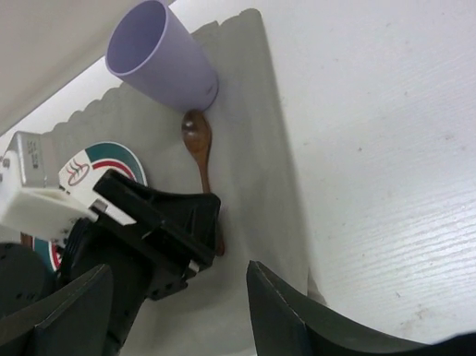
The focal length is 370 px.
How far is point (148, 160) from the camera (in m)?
0.425
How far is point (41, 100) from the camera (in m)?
0.649
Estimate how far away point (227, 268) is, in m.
0.330
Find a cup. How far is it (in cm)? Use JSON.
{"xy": [163, 57], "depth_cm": 31.6}
